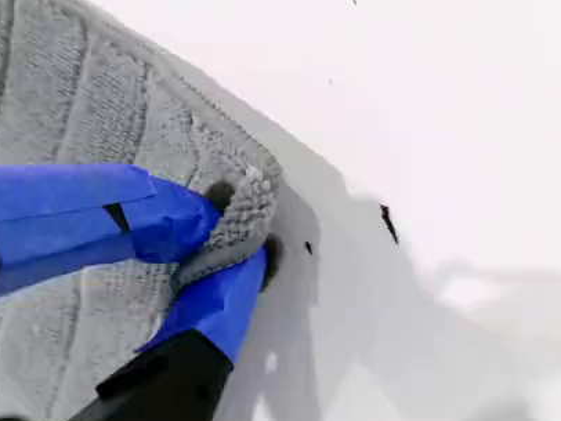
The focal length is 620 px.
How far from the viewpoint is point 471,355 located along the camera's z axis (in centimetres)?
13.9

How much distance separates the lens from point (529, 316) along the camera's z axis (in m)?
0.131

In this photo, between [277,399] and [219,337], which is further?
[277,399]

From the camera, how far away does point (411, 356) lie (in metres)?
0.147

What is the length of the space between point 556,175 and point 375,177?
3.9 centimetres

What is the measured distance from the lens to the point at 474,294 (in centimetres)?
13.7

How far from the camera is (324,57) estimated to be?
0.147 m

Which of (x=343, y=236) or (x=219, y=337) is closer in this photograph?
(x=219, y=337)

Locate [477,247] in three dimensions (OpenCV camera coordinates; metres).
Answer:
(0.043, 0.008, 0.135)

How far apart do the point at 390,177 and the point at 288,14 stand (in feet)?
0.156

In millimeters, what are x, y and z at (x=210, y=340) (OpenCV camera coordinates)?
(-12, 22, 108)

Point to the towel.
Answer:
[54,108]

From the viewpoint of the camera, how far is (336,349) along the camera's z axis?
0.157 m

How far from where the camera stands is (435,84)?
0.443 feet

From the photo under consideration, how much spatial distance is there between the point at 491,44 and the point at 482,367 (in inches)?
2.76

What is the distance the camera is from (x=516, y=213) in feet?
0.428

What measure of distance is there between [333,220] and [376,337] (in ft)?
0.098
